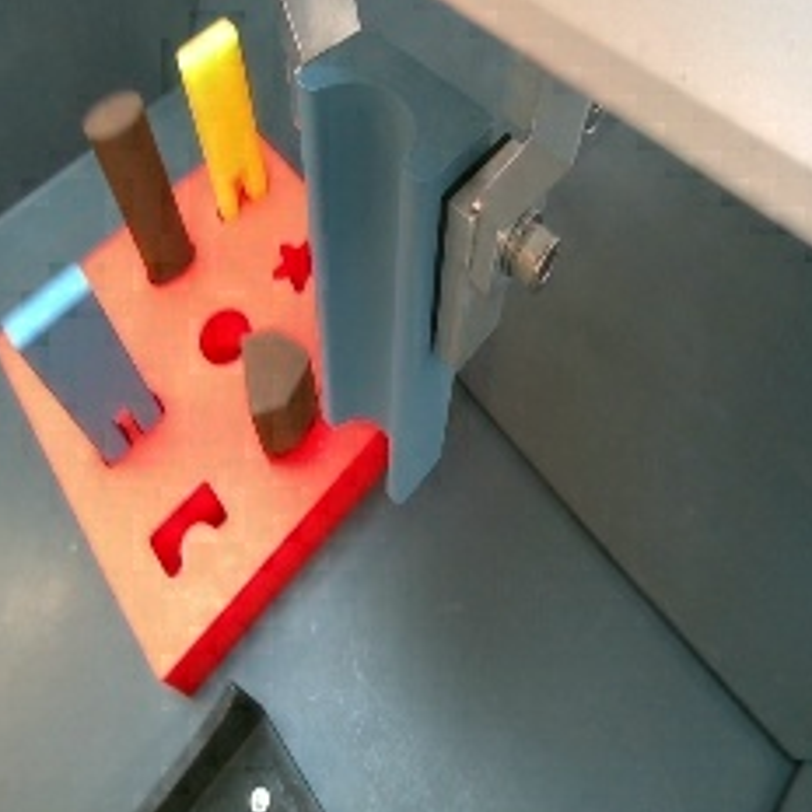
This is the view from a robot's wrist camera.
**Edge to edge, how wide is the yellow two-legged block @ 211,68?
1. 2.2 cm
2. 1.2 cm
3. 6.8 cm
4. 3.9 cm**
4

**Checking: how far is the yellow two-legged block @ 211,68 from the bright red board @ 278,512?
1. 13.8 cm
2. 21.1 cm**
2

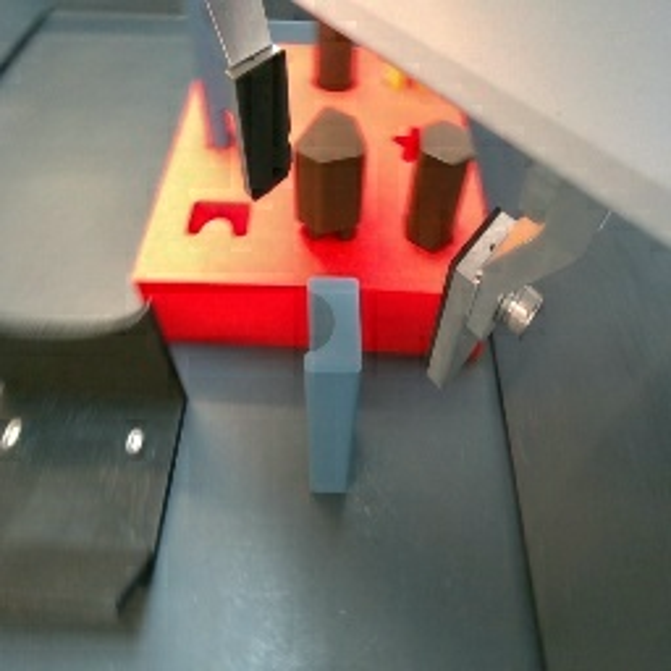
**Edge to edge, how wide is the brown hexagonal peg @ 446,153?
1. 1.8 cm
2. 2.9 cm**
2

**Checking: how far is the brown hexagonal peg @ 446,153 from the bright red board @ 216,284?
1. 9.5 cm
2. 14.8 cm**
2

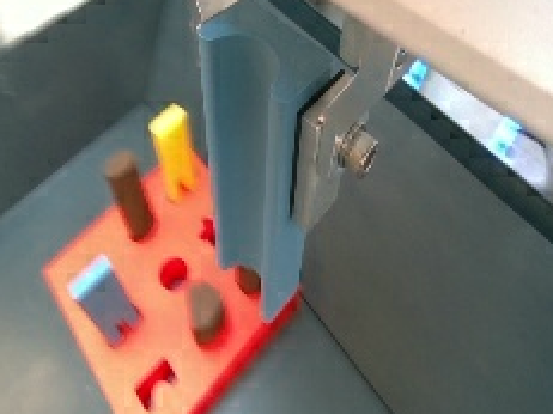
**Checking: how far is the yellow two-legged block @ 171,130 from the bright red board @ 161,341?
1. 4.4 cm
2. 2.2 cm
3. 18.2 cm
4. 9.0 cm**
3

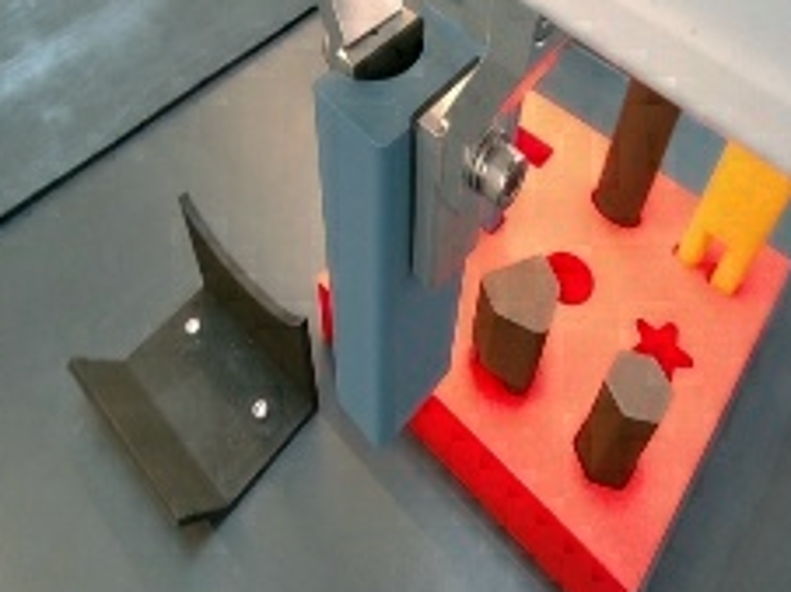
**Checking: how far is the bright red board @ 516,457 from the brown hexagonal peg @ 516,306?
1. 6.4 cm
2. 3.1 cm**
1

